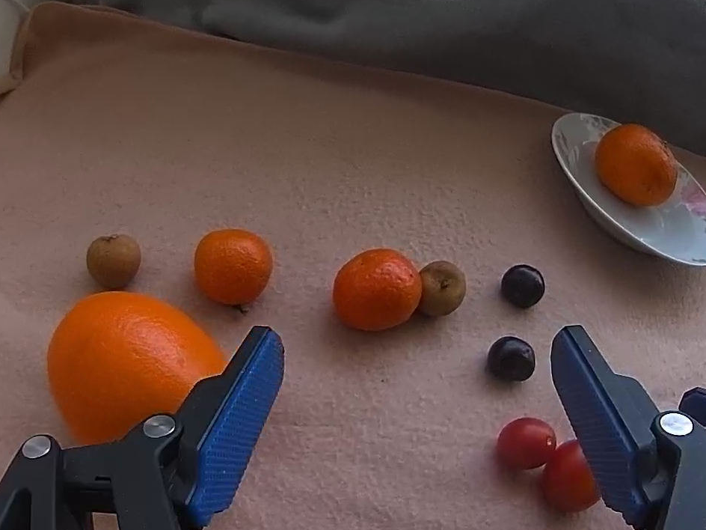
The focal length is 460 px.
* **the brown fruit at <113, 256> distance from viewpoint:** 17.2 centimeters
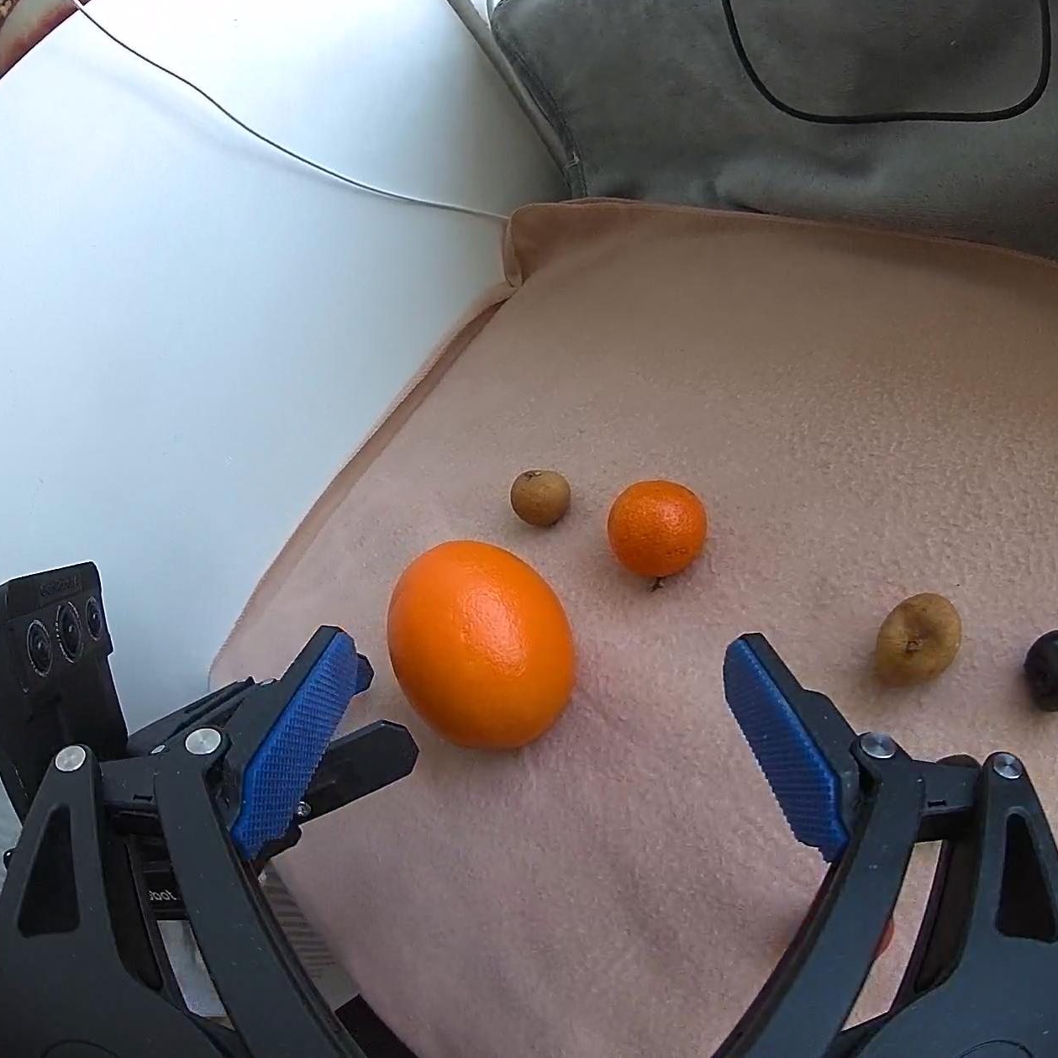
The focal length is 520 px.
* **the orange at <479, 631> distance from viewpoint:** 15.2 centimeters
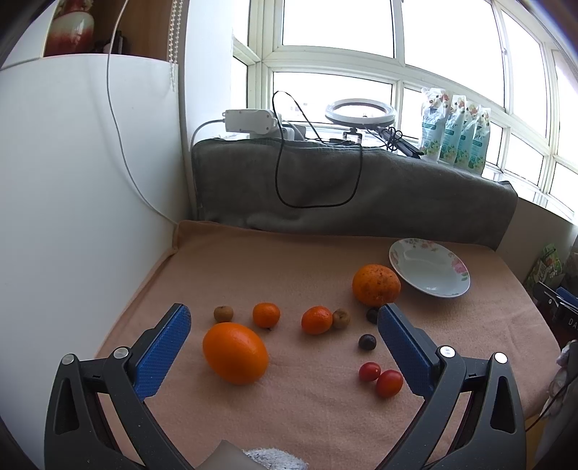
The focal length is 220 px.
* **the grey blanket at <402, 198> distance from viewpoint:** 39.2 centimeters
